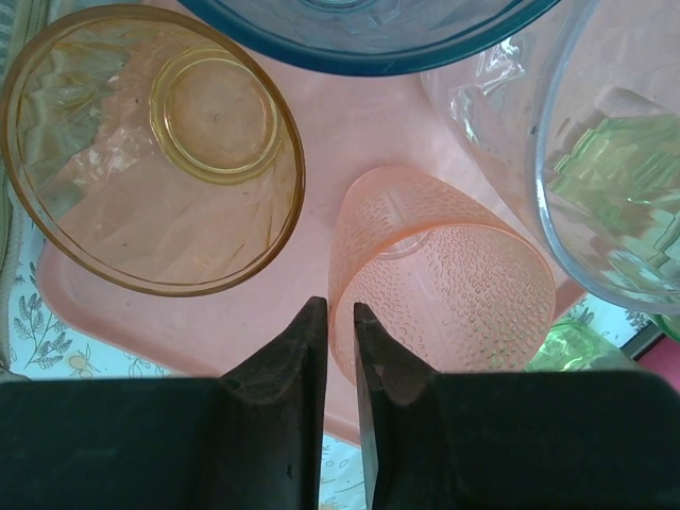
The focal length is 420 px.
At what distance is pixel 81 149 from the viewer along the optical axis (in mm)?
196

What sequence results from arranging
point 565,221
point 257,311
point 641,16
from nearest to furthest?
point 641,16, point 565,221, point 257,311

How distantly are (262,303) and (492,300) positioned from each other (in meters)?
0.135

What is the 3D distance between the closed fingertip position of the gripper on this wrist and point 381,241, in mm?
30

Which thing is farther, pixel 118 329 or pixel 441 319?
pixel 118 329

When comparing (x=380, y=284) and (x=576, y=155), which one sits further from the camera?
(x=576, y=155)

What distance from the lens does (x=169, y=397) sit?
0.033 m

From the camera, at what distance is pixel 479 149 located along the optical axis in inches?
8.27

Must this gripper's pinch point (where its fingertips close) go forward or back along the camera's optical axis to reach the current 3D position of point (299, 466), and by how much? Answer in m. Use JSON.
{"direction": "back", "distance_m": 0.084}

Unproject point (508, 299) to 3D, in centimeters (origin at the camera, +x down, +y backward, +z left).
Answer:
(1.7, -16.4, -6.8)

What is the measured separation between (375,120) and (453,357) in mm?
115

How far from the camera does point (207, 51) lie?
18.0 cm

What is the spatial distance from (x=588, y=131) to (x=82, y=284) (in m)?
0.286

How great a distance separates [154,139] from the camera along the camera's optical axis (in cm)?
20.0

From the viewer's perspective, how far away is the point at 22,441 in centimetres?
3.1

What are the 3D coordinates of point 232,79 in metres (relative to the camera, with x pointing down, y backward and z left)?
(-0.080, -0.188, 0.047)

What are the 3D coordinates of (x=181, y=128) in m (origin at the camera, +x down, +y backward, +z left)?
(-0.061, -0.196, 0.073)

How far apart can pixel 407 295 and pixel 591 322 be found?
162mm

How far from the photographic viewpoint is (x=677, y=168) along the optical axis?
21.9 centimetres

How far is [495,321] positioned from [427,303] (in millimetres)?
31

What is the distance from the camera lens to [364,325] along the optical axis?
11.3 cm

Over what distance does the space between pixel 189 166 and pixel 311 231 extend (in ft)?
0.231

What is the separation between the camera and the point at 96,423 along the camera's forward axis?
31mm

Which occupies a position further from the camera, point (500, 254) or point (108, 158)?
point (108, 158)

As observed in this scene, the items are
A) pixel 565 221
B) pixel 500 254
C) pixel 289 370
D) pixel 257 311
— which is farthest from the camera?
pixel 257 311

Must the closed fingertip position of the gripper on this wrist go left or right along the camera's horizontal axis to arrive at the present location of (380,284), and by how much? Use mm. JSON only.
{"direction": "right", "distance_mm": 20}

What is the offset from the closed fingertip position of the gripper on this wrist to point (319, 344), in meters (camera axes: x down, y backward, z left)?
(0.003, 0.046, 0.005)
